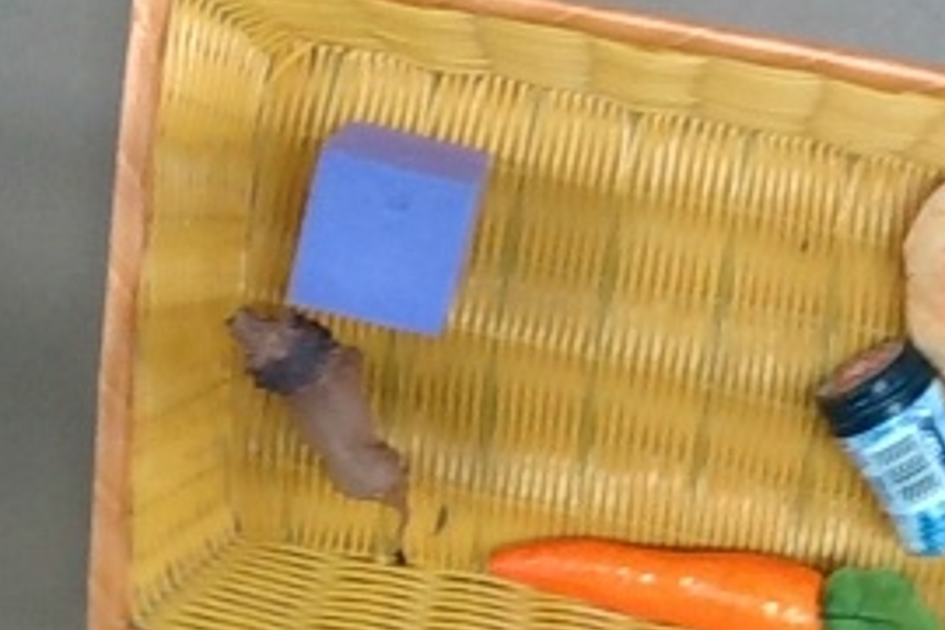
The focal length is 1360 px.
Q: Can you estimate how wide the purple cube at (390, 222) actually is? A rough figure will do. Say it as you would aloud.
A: Six centimetres.
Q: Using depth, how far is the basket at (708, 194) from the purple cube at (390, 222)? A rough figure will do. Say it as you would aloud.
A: Thirteen centimetres.
